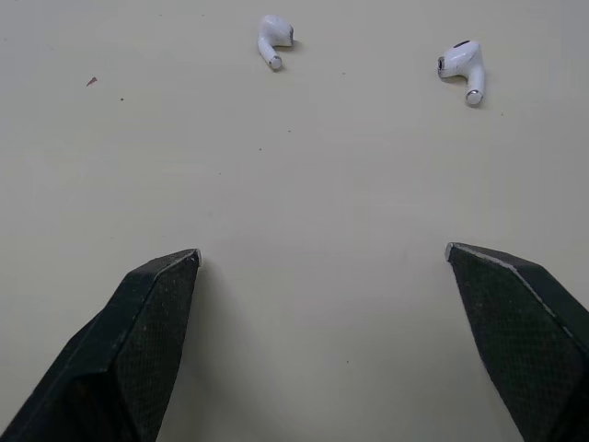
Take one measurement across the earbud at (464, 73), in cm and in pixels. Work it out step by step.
Actual size ≈ 1.7 cm
Edges: (438, 73), (484, 73)
Size in pixels = 484 - 438 = 46 px
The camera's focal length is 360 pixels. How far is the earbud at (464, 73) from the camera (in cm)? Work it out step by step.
Distance = focal length × actual size / size in pixels = 360 × 1.7 / 46 = 13.3 cm
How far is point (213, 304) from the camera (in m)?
0.099
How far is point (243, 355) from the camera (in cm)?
9.3
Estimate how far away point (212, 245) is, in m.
0.107
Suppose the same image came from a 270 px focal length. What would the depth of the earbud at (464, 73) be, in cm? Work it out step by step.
Distance = focal length × actual size / size in pixels = 270 × 1.7 / 46 = 10.0 cm
